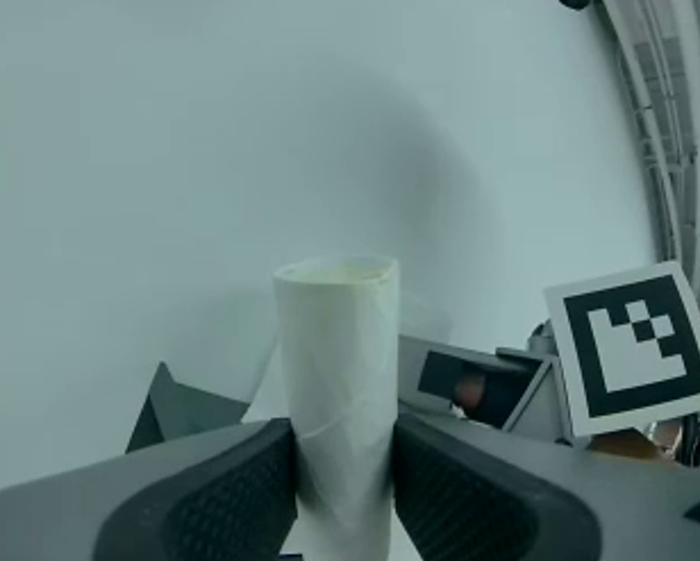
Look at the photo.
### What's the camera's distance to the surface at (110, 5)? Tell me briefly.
Around 138 millimetres.

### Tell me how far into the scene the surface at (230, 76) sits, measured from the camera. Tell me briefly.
Roughly 191 millimetres from the viewpoint.

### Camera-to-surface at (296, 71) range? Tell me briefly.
Approximately 220 millimetres.

